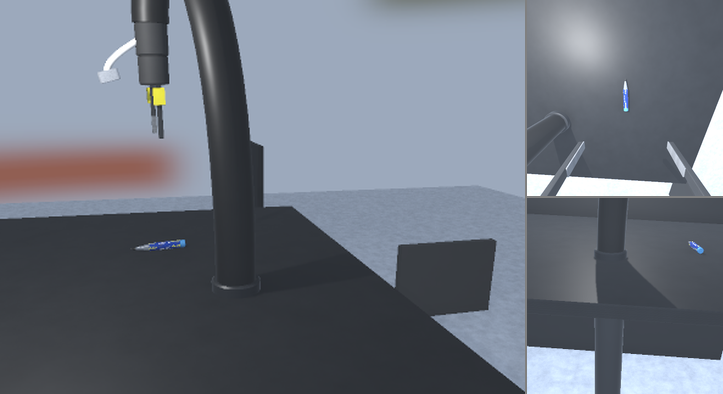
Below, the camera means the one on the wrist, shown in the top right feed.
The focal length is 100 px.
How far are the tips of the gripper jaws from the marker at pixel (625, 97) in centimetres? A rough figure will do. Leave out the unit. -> 25
